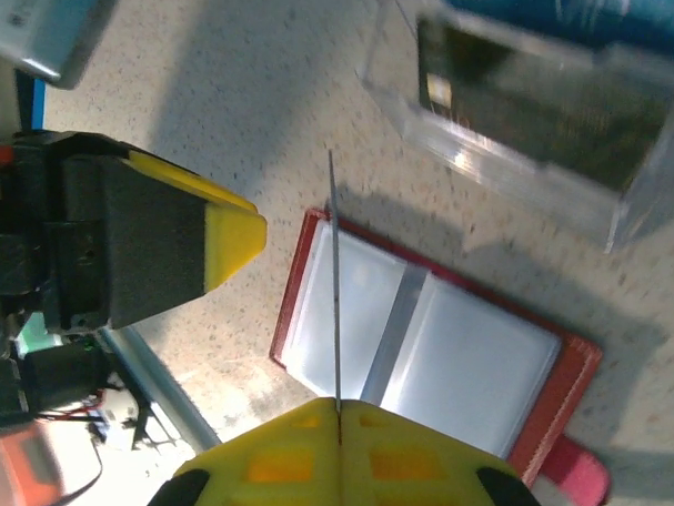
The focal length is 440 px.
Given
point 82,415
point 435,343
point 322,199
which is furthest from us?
point 82,415

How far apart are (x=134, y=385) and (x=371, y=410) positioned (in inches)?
16.08

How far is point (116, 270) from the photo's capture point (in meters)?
0.148

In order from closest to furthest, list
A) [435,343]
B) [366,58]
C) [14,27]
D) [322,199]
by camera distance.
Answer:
[14,27] → [435,343] → [366,58] → [322,199]

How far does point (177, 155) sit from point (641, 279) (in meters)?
0.312

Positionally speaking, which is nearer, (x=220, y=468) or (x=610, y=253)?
(x=220, y=468)

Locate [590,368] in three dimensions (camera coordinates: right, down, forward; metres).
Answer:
(0.095, 0.044, 0.161)

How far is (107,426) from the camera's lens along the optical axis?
462 millimetres

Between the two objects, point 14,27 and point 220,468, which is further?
point 14,27

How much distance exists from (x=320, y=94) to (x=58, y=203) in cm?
14.8

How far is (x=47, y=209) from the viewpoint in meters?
0.138

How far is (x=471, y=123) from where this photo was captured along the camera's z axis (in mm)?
164

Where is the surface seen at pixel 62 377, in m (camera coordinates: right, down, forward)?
(-0.268, 0.122, 0.418)

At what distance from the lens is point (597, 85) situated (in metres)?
0.121

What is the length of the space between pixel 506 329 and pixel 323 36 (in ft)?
0.585

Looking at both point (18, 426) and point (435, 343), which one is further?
point (18, 426)

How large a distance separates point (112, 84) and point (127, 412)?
315mm

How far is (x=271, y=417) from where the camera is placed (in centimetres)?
29.2

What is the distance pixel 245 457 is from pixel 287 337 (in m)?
0.202

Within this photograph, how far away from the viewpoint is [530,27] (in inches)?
5.42

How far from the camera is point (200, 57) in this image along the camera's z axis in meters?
0.312

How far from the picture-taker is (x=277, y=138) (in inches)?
10.51

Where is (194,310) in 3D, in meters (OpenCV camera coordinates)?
(-0.112, 0.045, 0.342)
